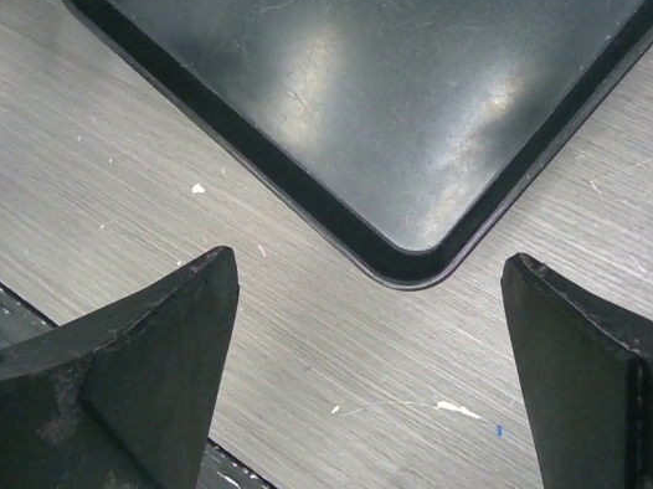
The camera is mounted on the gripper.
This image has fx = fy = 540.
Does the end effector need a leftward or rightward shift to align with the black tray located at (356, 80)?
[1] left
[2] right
1
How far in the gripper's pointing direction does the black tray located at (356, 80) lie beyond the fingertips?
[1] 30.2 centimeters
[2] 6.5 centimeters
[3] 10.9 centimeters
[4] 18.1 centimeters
4
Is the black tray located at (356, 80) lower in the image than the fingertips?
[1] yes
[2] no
2
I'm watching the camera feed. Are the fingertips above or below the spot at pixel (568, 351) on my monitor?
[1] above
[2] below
1
